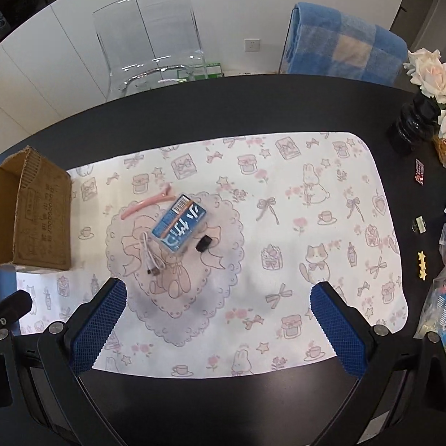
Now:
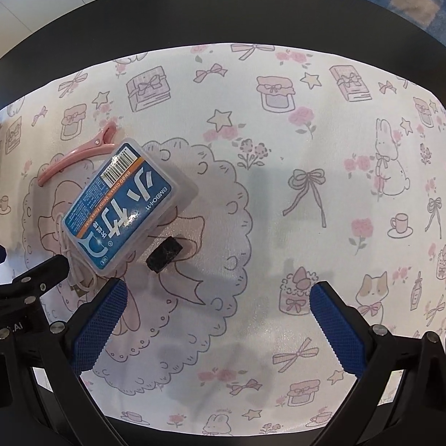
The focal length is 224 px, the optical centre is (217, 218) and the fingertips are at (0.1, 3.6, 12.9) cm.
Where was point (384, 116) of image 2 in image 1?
[309, 161]
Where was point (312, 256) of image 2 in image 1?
[274, 238]
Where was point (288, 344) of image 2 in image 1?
[272, 288]
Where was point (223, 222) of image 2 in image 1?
[229, 227]
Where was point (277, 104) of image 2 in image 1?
[248, 170]
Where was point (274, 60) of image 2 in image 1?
[245, 145]
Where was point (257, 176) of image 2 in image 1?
[242, 205]
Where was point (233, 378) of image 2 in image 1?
[246, 315]
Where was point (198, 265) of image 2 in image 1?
[220, 249]
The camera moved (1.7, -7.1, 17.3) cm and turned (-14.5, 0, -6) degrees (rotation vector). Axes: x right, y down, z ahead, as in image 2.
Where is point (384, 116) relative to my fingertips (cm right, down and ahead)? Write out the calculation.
In image 1: (309, 161)
Lens distortion: too large to triangulate
Estimated depth ≈ 14.8 cm
Right of the camera ≈ 15.7 cm
Down from the camera ≈ -9.6 cm
From the fingertips = (right, down, depth) - fingertips = (15.7, -9.6, 14.8) - (0.1, 3.6, 12.9) = (15.6, -13.2, 1.9) cm
Would closing now pinch that exact spot? no
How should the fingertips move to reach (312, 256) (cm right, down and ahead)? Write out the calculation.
In image 1: (274, 238)
Lens distortion: small
Corrected for the turn = (274, 238) rotated by (14.5, 0, 6) degrees = (275, 187)
Parallax in y = 187 - 256 = -69 px
Pixels from centre = 187 - 218 = -31 px
Depth = (focal length · move down - pixels from centre · move ahead) / parallax = (224 · (-7.1) - (-31) · 17.3) / (-69) = (-1590.4 - (-536.3)) / (-69) = -1054.1 / (-69) = 15.3 cm
Right of the camera ≈ 7.0 cm
Down from the camera ≈ 2.8 cm
From the fingertips = (right, down, depth) - fingertips = (7.0, 2.8, 15.3) - (0.1, 3.6, 12.9) = (6.9, -0.8, 2.4) cm
Would closing now pinch that exact spot? no
